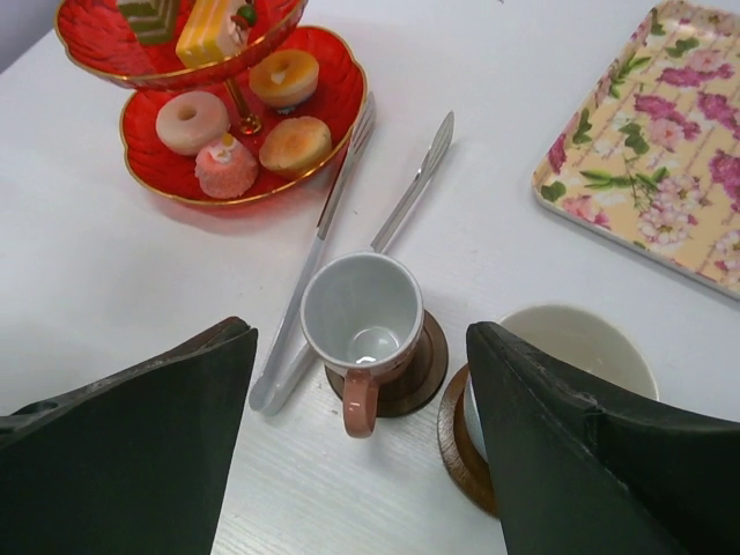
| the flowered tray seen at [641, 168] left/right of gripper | Right |
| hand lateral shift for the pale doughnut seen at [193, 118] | 16.1 cm to the left |
